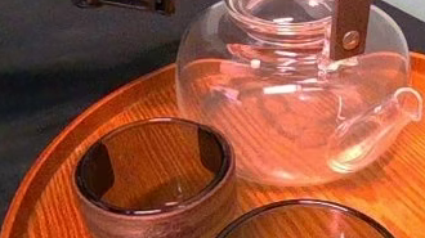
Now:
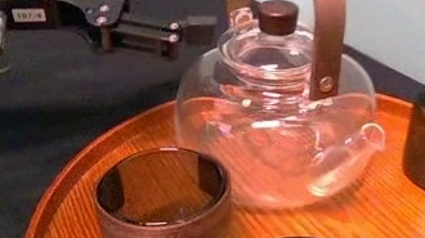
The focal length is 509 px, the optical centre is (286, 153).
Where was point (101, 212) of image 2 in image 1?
[80, 198]
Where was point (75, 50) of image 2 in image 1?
[78, 8]
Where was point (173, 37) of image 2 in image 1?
out of view
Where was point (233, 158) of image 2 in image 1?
[243, 129]
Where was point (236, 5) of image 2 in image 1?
out of view
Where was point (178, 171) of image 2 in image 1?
[177, 145]
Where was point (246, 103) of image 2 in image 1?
[256, 64]
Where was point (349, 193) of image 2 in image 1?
[378, 168]
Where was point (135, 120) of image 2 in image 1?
[136, 84]
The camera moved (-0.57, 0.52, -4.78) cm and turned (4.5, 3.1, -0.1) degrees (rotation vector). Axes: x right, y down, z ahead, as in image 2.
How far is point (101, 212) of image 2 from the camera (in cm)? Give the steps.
In image 1: (80, 198)
Lens distortion: small
Without the rotation = (80, 198) rotated by (-4.5, -3.1, 0.1) degrees = (45, 240)
Disparity in x = 45 - 101 = -56 px
Pixels from centre = 45 - 286 = -241 px
Depth = (focal length × move right - pixels from centre × move ahead) / disparity = (509 × (-0.57) - (-241) × (-4.78)) / (-56) = (-290.13 - 1151.98) / (-56) = -1442.11 / (-56) = 25.8 cm
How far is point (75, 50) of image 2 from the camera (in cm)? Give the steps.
In image 1: (78, 8)
Lens distortion: small
Without the rotation = (78, 8) rotated by (-4.5, -3.1, 0.1) degrees = (50, 47)
Disparity in x = 50 - 75 = -25 px
Pixels from centre = 50 - 286 = -236 px
Depth = (focal length × move right - pixels from centre × move ahead) / disparity = (509 × (-0.57) - (-236) × (-4.78)) / (-25) = (-290.13 - 1128.08) / (-25) = -1418.21 / (-25) = 56.7 cm
